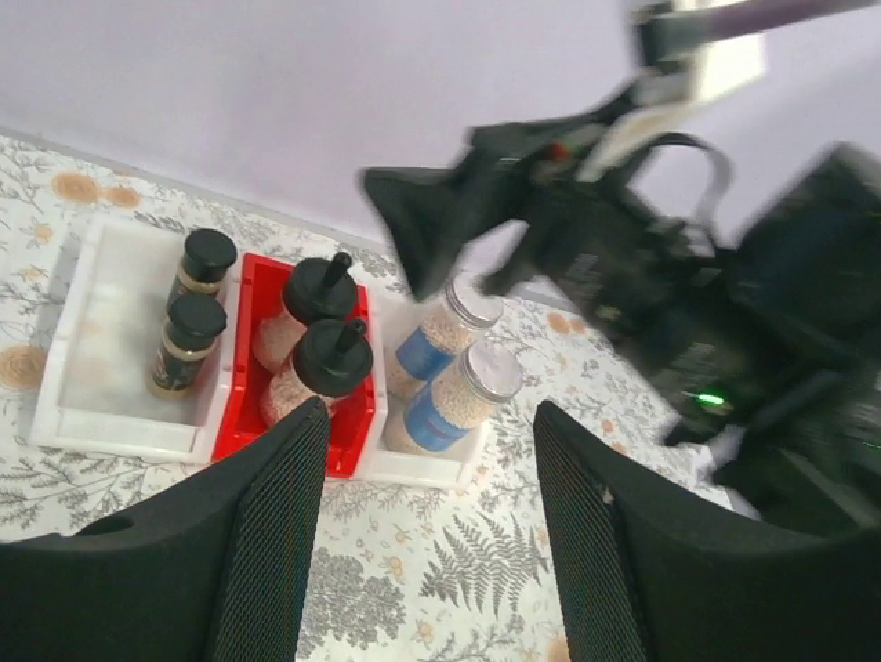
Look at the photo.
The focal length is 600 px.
- how far from the jar at column 474, row 386 are the gripper tips right now
Answer in cm. Number only.
= 34.3
